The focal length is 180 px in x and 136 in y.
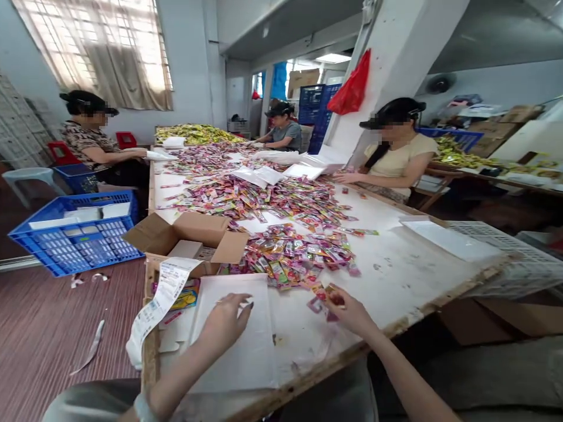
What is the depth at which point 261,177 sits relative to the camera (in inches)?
38.49

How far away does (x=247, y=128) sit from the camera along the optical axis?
4.992 metres

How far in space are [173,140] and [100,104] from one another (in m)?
0.976

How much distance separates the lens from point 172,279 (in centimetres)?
39.4

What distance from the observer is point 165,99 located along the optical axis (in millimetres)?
3615

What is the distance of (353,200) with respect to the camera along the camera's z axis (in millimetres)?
1161

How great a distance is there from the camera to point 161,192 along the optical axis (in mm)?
993

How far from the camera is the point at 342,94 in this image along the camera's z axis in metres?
1.205

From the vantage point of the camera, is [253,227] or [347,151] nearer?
[253,227]

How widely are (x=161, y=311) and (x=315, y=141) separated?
4.533 metres

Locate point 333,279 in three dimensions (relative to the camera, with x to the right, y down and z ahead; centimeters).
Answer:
(15.5, 27.9, 59.8)

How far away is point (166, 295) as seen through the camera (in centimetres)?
39.2

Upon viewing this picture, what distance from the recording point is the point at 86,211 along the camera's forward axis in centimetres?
125.6

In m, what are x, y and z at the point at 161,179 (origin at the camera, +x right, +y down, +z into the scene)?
(-0.820, -0.288, 1.147)

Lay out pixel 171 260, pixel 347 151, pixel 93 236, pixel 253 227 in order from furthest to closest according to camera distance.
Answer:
pixel 347 151 > pixel 93 236 > pixel 253 227 > pixel 171 260

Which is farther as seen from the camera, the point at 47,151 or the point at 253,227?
the point at 47,151

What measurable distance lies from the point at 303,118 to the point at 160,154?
3.920m

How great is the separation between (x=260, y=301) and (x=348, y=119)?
151.7 centimetres

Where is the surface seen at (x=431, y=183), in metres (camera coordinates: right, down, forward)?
(1.787, -0.451, 2.512)

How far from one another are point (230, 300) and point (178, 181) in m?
1.088

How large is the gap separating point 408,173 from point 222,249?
1118 millimetres

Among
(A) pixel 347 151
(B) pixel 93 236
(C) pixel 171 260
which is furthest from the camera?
(A) pixel 347 151

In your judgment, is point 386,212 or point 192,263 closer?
point 192,263
